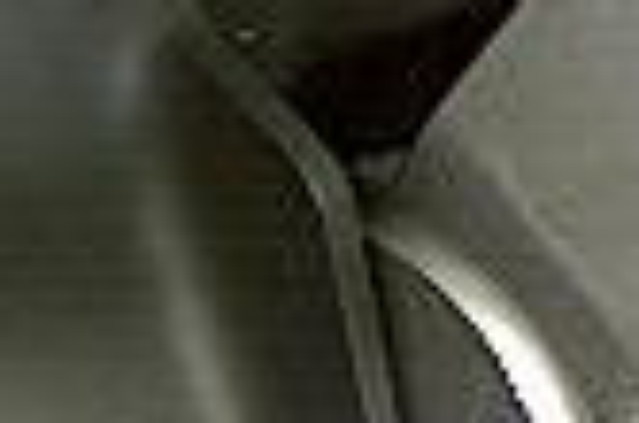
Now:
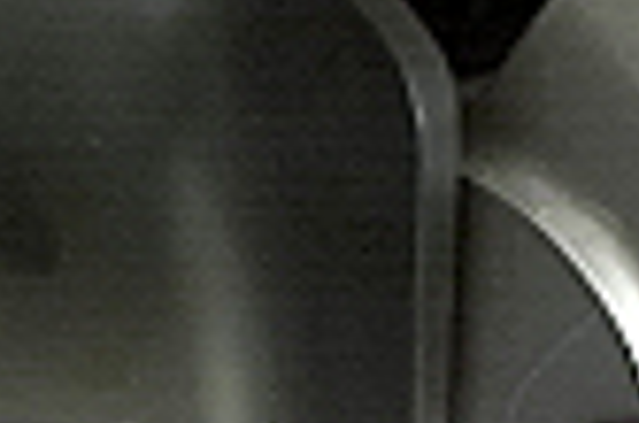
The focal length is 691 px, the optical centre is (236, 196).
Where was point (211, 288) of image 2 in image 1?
[193, 341]
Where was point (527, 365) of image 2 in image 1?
[439, 374]
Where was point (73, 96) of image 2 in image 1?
[64, 212]
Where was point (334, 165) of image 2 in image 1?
[269, 238]
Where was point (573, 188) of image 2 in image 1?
[447, 236]
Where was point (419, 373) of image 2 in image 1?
[362, 389]
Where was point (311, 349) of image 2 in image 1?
[279, 380]
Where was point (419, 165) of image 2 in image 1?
[327, 234]
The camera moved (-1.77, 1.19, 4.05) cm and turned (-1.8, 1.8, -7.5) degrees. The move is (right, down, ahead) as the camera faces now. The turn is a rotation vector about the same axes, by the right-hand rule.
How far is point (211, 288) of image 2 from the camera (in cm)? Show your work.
Match in image 1: (193, 341)
Lens distortion: small
Without the rotation = (193, 341) rotated by (1.8, -1.8, 7.5) degrees = (154, 311)
Shift in x = 154 - 211 = -57 px
Pixels from centre = 154 - 236 = -82 px
Depth = (focal length * move right - pixels from centre * move ahead) / shift = (691 * (-1.77) - (-82) * 4.05) / (-57) = (-1223.07 - (-332.1)) / (-57) = -890.97 / (-57) = 15.6 cm
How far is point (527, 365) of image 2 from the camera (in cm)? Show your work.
Match in image 1: (439, 374)
Lens distortion: small
Without the rotation = (439, 374) rotated by (1.8, -1.8, 7.5) degrees = (391, 373)
Shift in x = 391 - 527 = -136 px
Pixels from centre = 391 - 236 = 155 px
Depth = (focal length * move right - pixels from centre * move ahead) / shift = (691 * (-1.77) - 155 * 4.05) / (-136) = (-1223.07 - 627.75) / (-136) = -1850.82 / (-136) = 13.6 cm
